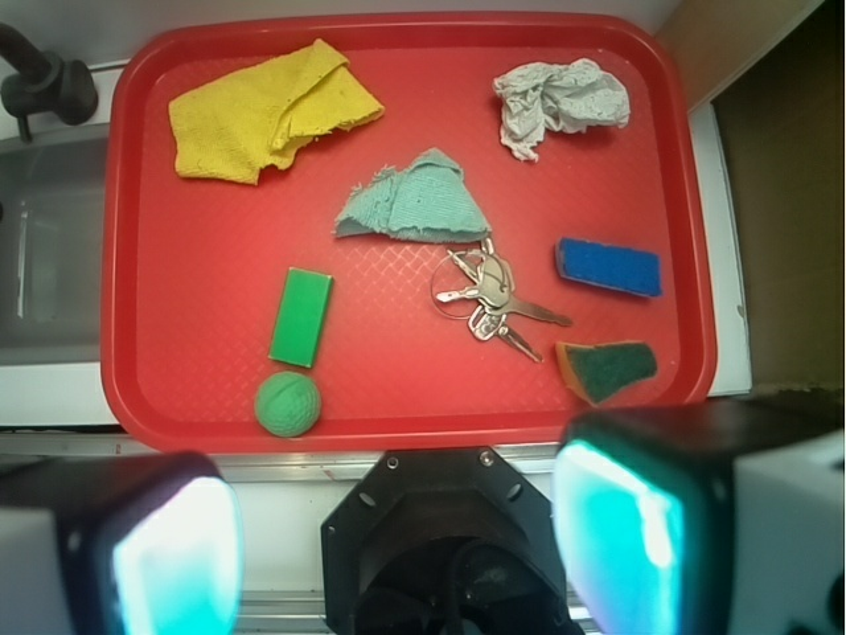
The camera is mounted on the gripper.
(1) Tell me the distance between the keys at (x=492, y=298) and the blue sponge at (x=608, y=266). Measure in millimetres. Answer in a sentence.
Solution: The keys at (x=492, y=298) and the blue sponge at (x=608, y=266) sit about 77 mm from each other.
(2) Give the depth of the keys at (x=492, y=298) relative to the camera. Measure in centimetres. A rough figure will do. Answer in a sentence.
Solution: The keys at (x=492, y=298) lies at roughly 29 cm from the camera.
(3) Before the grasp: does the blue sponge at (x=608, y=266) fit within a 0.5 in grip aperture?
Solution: No.
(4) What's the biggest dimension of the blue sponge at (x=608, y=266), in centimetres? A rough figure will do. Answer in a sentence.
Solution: The maximum extent of the blue sponge at (x=608, y=266) is roughly 7 cm.
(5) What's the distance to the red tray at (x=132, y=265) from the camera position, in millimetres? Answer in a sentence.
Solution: The distance between the lens and the red tray at (x=132, y=265) is 293 mm.
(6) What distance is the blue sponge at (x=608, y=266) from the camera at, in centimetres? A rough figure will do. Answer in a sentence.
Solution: The camera is separated from the blue sponge at (x=608, y=266) by 28 cm.
